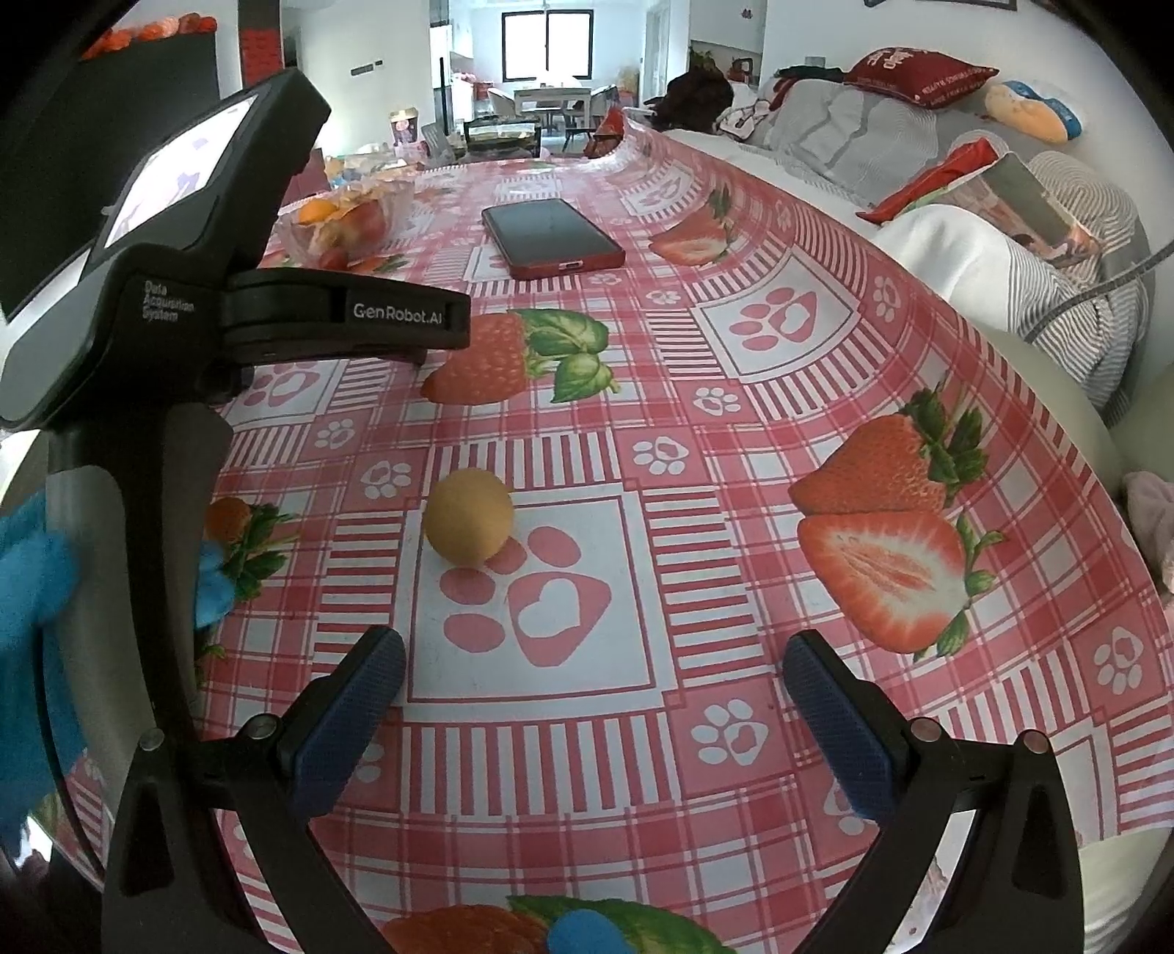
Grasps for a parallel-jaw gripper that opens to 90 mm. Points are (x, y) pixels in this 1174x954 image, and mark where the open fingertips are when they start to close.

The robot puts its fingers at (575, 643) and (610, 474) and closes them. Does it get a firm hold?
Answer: No

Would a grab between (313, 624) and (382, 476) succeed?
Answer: No

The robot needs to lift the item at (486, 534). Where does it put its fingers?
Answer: [[396, 557], [549, 503]]

